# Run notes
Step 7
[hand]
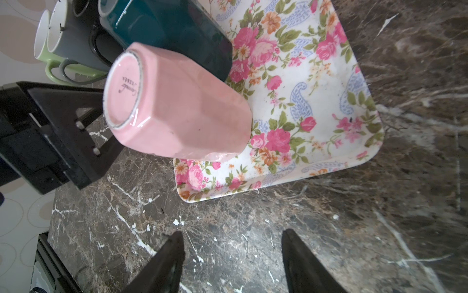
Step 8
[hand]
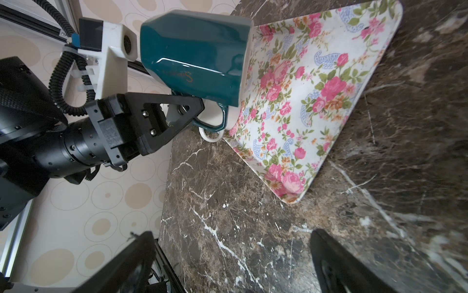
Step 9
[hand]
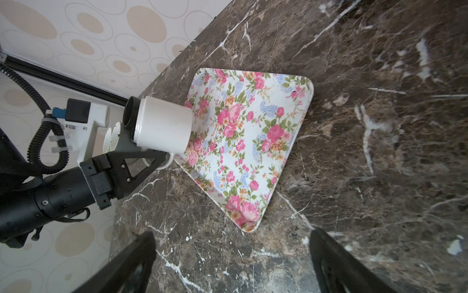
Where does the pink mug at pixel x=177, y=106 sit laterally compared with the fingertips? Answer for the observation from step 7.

0.035 metres left

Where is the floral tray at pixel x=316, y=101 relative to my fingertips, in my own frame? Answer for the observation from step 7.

0.078 metres right, 0.054 metres up, 0.089 metres forward

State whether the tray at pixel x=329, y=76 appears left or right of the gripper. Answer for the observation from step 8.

right

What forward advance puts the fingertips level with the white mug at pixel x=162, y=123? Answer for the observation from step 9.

0.184 metres

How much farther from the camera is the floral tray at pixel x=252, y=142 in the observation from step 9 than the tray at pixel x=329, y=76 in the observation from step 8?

0.069 metres

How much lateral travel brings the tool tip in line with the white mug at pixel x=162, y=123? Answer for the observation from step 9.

0.109 metres left

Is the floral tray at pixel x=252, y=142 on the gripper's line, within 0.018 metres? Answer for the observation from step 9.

no

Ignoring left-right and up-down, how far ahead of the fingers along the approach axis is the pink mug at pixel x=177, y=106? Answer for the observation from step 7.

0.043 metres

